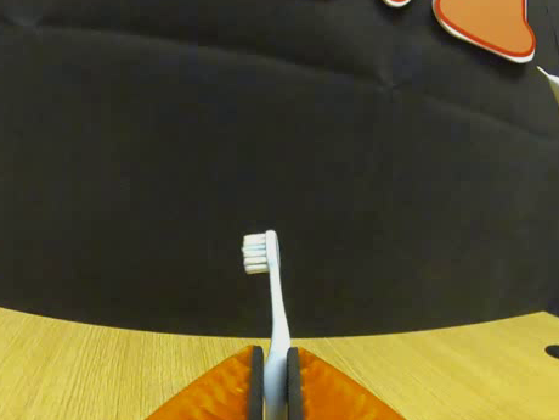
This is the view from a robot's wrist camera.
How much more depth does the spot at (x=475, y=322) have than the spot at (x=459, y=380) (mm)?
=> 157 mm
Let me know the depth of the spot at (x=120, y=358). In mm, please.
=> 340 mm
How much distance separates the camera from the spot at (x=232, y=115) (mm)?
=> 334 mm
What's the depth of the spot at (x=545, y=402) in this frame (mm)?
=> 314 mm
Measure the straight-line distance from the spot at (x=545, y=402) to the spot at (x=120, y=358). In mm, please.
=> 465 mm
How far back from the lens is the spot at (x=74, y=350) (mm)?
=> 330 mm
